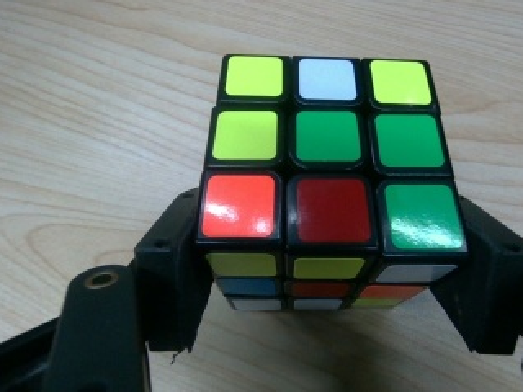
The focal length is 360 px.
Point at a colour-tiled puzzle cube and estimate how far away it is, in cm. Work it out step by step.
Location: (329, 234)
Edge pixels: (201, 182), (453, 182)
Apparent size = 453 - 201 = 252 px
Real size: about 4.9 cm
Distance = focal length * real size / apparent size = 360 * 4.9 / 252 = 7.0 cm
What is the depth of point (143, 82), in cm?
16.9
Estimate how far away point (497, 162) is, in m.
0.145
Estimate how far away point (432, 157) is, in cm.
7.1
